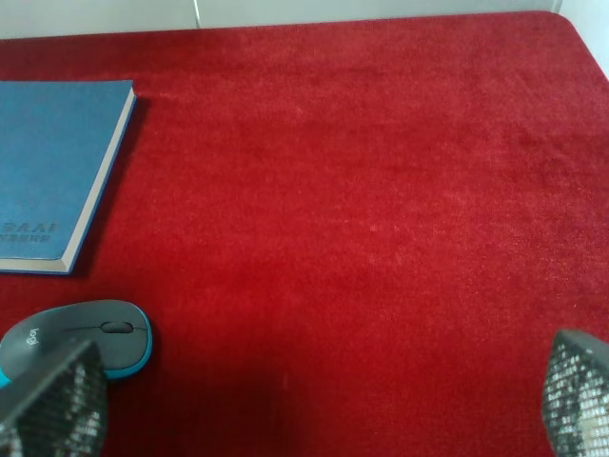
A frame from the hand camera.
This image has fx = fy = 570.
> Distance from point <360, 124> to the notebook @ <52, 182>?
267 mm
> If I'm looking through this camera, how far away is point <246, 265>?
430 mm
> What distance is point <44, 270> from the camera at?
429 mm
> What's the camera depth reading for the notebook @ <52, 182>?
464 mm
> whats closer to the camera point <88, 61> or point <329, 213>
point <329, 213>
